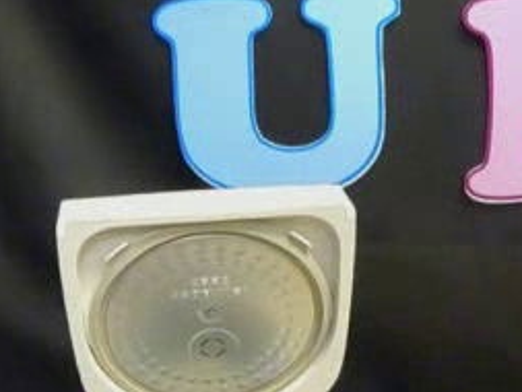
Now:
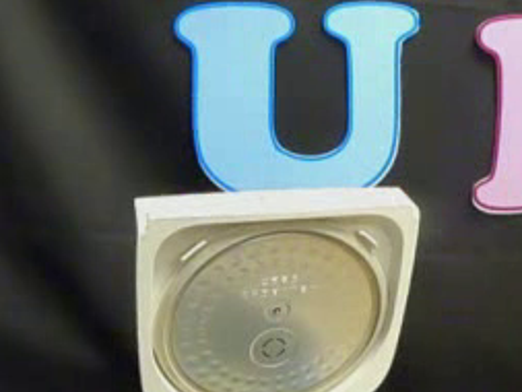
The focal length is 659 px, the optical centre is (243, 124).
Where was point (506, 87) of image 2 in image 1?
[497, 70]
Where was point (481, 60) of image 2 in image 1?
[470, 43]
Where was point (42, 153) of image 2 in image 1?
[34, 152]
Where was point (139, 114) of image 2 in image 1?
[130, 111]
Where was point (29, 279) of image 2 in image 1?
[29, 274]
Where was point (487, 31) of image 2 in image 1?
[475, 12]
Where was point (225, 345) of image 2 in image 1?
[163, 345]
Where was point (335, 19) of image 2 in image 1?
[313, 6]
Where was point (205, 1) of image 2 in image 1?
out of view
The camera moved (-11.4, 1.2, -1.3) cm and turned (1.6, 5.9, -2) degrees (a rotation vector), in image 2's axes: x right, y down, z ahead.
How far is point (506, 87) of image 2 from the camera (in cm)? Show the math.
In image 1: (497, 70)
Lens distortion: too large to triangulate
Estimated depth ≈ 86.4 cm
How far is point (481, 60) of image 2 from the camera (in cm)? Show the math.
In image 1: (470, 43)
Lens distortion: too large to triangulate
Estimated depth ≈ 87.1 cm
